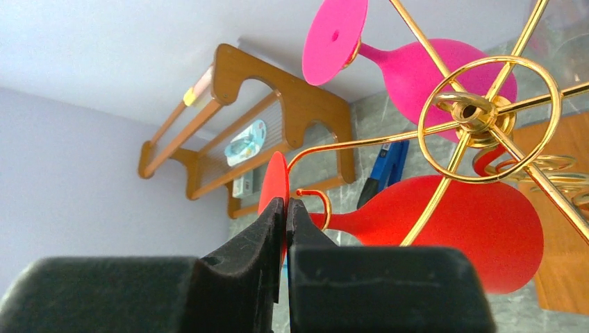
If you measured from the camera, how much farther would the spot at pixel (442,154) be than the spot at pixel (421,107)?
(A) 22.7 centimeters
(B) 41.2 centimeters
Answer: (A) 22.7 centimeters
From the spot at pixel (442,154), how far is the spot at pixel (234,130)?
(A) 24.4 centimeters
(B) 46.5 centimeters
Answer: (B) 46.5 centimeters
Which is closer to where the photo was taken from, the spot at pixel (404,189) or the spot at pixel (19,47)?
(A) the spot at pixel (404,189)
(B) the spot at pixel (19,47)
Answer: (A) the spot at pixel (404,189)
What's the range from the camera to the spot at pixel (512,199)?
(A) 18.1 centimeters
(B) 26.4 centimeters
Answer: (A) 18.1 centimeters
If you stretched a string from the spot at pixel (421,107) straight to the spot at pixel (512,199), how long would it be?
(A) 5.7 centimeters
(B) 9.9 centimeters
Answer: (B) 9.9 centimeters
